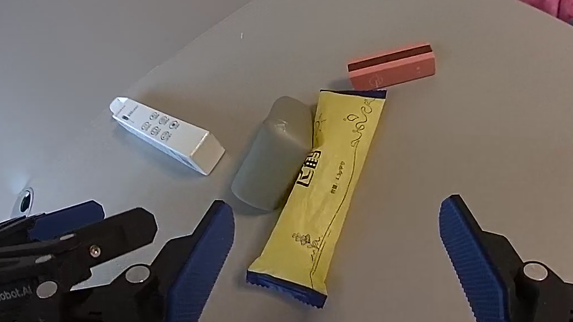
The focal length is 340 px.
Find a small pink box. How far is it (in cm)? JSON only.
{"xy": [391, 72], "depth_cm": 24.8}
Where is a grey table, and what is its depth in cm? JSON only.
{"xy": [530, 142], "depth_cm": 19.8}
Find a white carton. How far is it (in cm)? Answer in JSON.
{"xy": [166, 135], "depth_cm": 25.0}
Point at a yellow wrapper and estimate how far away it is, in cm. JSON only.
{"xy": [324, 192], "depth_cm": 18.9}
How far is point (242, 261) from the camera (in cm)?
19.9
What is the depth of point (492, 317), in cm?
6.7
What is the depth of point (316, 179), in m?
0.192
